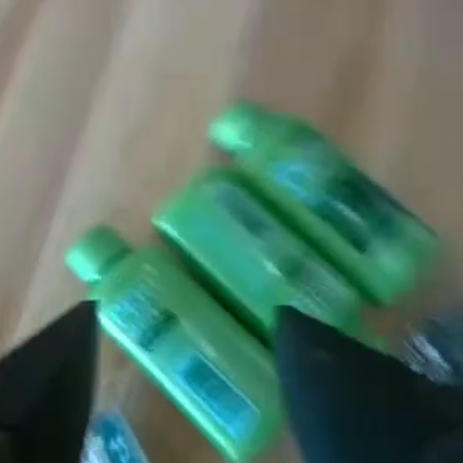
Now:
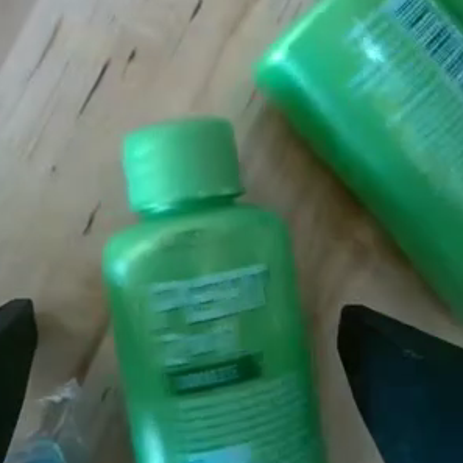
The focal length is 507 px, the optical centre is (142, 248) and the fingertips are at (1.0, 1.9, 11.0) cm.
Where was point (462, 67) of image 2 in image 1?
[249, 220]
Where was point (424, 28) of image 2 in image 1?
[229, 206]
